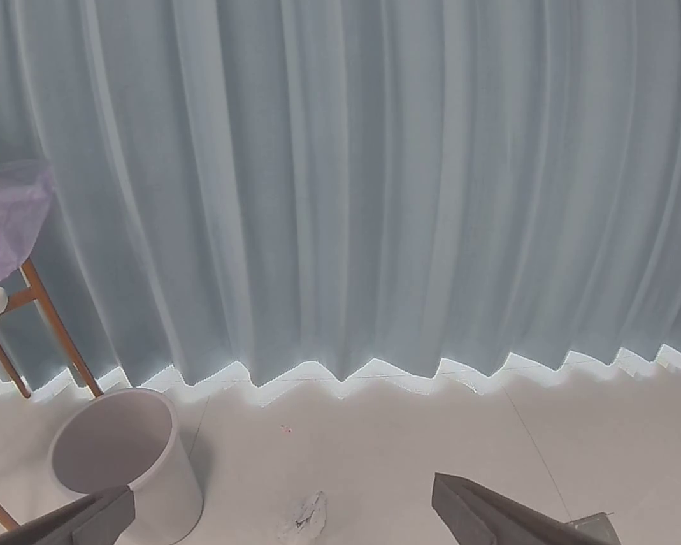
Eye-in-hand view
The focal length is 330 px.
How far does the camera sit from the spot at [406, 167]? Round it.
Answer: 64 centimeters.
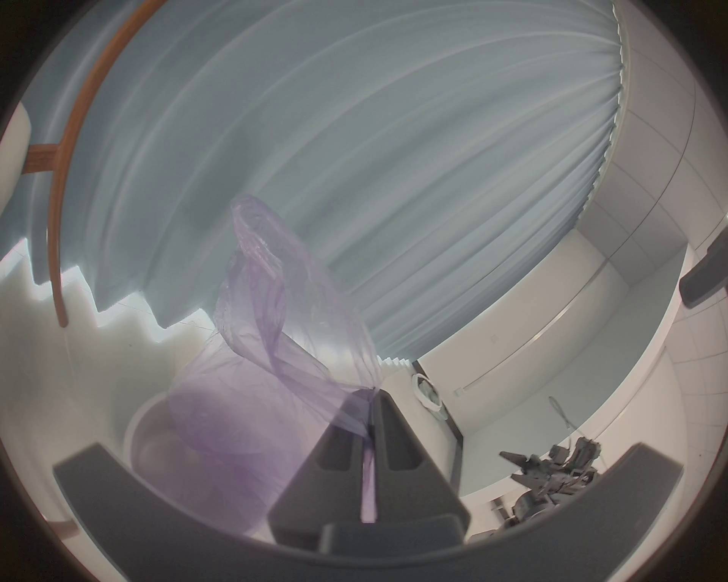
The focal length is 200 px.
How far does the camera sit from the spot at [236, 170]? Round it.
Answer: 26 centimeters.
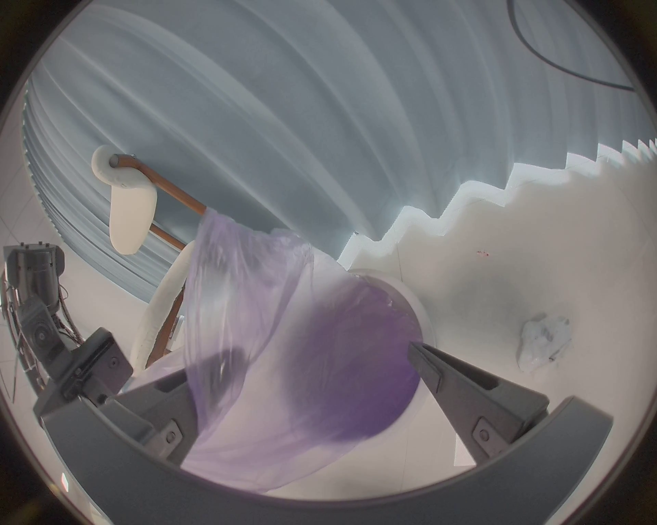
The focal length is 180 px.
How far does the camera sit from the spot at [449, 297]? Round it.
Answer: 34 centimeters.
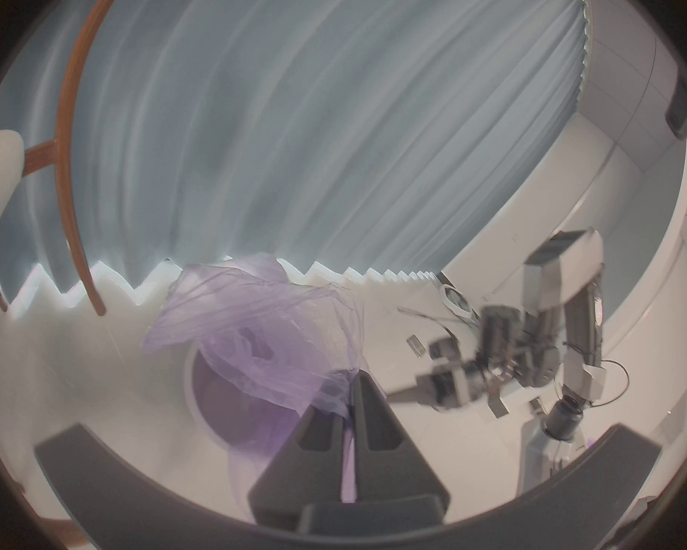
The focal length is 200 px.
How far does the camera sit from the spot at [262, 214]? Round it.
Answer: 51 centimeters.
